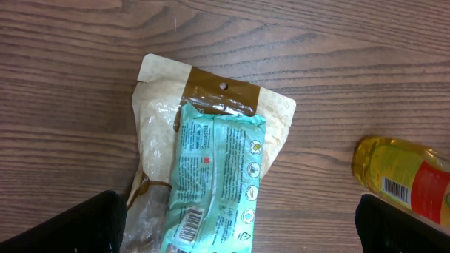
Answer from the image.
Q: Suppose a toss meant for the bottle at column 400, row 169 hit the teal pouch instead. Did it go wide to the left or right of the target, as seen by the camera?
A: left
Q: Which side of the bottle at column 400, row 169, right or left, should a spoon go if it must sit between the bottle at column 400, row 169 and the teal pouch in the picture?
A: left
